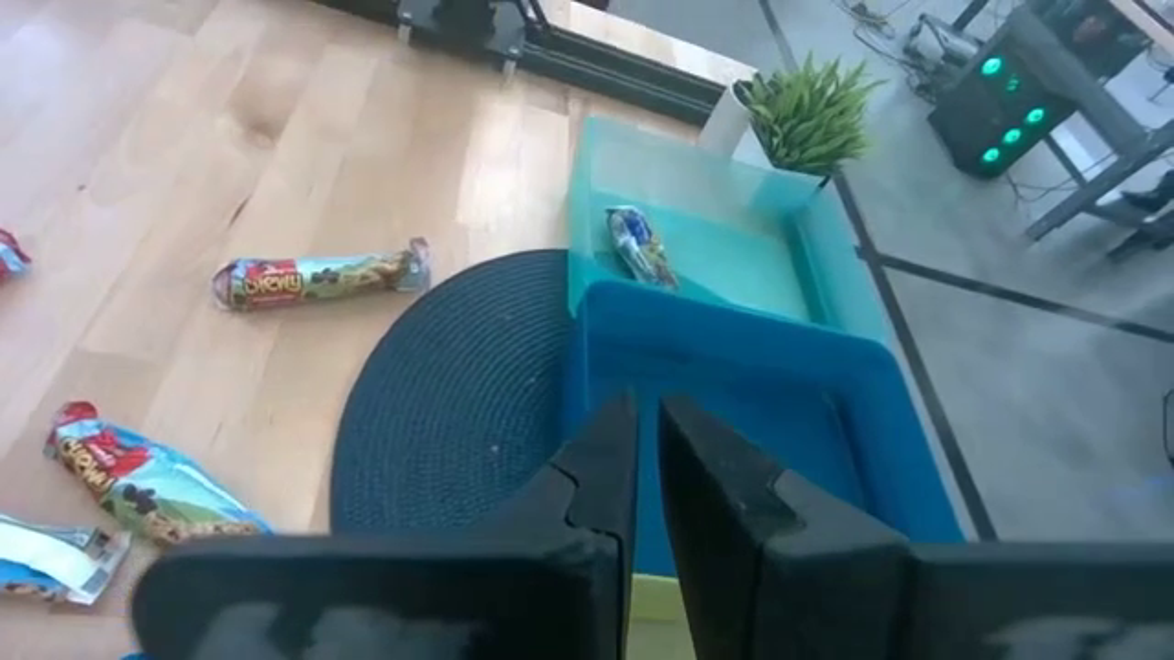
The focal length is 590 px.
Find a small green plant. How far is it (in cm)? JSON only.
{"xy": [804, 103], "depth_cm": 54.3}
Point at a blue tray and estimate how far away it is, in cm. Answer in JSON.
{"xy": [800, 382], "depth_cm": 49.9}
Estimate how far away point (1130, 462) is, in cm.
230.4
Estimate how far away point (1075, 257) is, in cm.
331.7
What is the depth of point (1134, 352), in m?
2.877
